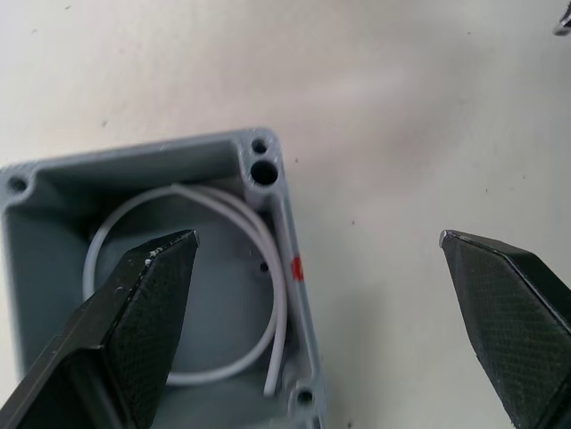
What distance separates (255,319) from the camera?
123 millimetres

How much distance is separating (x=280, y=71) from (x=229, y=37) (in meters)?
0.025

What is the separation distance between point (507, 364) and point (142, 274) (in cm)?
7.6

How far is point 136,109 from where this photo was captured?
0.445ft

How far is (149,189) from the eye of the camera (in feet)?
0.401

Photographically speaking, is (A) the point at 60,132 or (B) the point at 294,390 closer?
(B) the point at 294,390

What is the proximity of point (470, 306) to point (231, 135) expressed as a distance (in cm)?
7.4

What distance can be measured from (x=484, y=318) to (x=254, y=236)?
0.233 feet

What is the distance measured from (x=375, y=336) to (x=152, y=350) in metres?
0.088

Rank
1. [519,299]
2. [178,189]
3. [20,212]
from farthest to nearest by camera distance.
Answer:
[178,189], [20,212], [519,299]

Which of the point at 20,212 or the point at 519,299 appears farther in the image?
the point at 20,212

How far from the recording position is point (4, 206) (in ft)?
0.280

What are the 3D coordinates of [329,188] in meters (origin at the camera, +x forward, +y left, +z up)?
(0.138, -0.017, 0.010)

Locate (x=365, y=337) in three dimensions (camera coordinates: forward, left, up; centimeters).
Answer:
(13.0, -2.9, -4.6)

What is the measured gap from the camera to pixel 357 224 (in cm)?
13.7

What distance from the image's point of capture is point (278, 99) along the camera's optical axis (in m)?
0.142

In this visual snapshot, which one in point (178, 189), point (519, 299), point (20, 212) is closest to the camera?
point (519, 299)

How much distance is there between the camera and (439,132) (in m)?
0.147

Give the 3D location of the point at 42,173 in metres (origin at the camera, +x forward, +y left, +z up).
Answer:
(0.088, 0.062, 0.010)

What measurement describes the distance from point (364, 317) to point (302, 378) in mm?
38

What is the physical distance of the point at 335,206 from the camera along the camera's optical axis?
137 mm

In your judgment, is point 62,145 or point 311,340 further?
point 62,145

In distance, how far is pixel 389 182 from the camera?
5.58 inches
